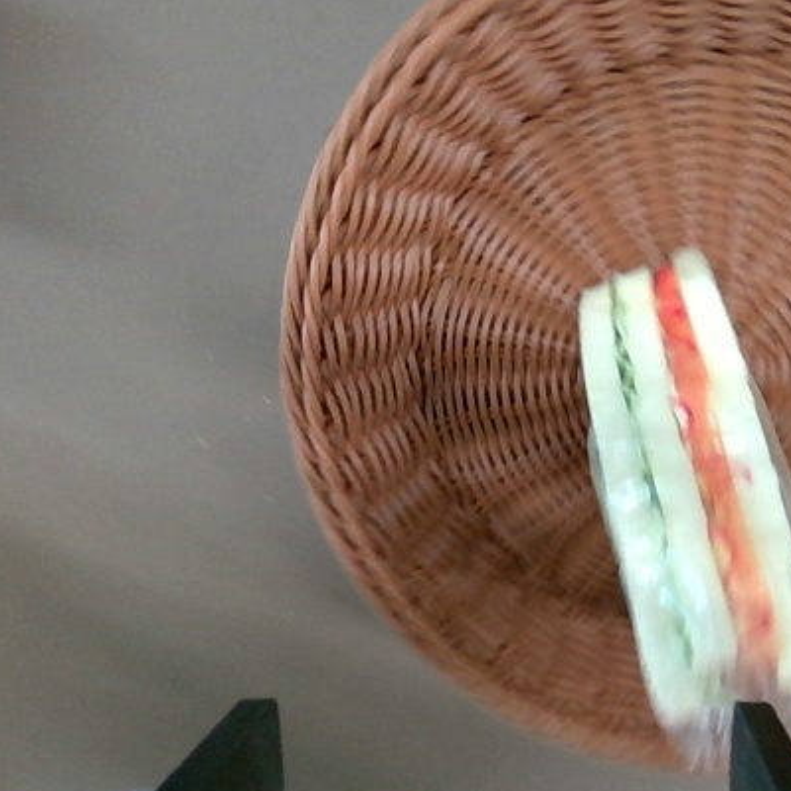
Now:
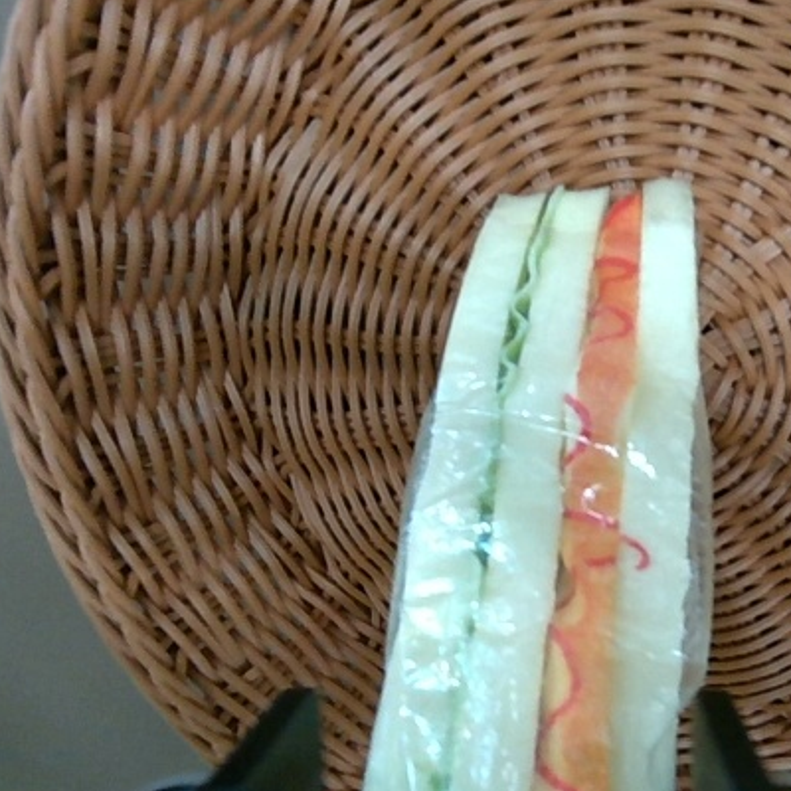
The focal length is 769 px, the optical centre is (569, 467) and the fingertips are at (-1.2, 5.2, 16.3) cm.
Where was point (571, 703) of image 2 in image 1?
[738, 568]
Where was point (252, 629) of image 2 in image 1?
[497, 621]
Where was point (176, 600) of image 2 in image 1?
[449, 612]
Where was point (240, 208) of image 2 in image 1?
[412, 350]
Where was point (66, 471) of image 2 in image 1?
[369, 545]
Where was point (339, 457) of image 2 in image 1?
[519, 491]
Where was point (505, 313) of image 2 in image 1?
[614, 362]
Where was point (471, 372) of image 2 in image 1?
[608, 403]
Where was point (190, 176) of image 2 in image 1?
[385, 341]
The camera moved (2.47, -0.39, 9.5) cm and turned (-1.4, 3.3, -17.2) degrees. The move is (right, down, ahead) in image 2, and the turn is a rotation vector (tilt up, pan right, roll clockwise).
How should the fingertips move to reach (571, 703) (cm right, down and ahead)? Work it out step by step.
In image 1: (738, 568)
Lens distortion: small
Corrected for the turn = (738, 568) rotated by (1.4, -3.3, 17.2) degrees = (658, 587)
Parallax in y = 587 − 703 = -116 px
Pixels from centre = 587 − 467 = 120 px
Depth = (focal length × move down − pixels from centre × move ahead) ÷ parallax = (769 × (-0.39) − 120 × 9.5) ÷ (-116) = (-299.91 − 1140) ÷ (-116) = -1439.91 ÷ (-116) = 12.4 cm
Right of the camera = (x − centre x) × depth ÷ focal length = (571 − 569) × 12.4 ÷ 769 = 0.0 cm
Down from the camera = (y − centre y) × depth ÷ focal length = (703 − 467) × 12.4 ÷ 769 = 3.8 cm
From the fingertips = (right, down, depth) − fingertips = (0.0, 3.8, 12.4) − (-1.2, 5.2, 16.3) = (1.2, -1.4, -3.9) cm
Between the fingers? no
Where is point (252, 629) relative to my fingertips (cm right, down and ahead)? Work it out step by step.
In image 1: (497, 621)
Lens distortion: small
Corrected for the turn = (497, 621) rotated by (1.4, -3.3, 17.2) degrees = (413, 568)
Parallax in x = 413 − 252 = 161 px
Pixels from centre = 413 − 569 = -156 px
Depth = (focal length × move right − pixels from centre × move ahead) ÷ parallax = (769 × 2.47 − (-156) × 9.5) ÷ 161 = (1899.43 − (-1482)) ÷ 161 = 3381.43 ÷ 161 = 21.0 cm
Right of the camera = (x − centre x) × depth ÷ focal length = (252 − 569) × 21.0 ÷ 769 = -8.7 cm
Down from the camera = (y − centre y) × depth ÷ focal length = (629 − 467) × 21.0 ÷ 769 = 4.4 cm
From the fingertips = (right, down, depth) − fingertips = (-8.7, 4.4, 21.0) − (-1.2, 5.2, 16.3) = (-7.5, -0.8, 4.7) cm
Between the fingers? no
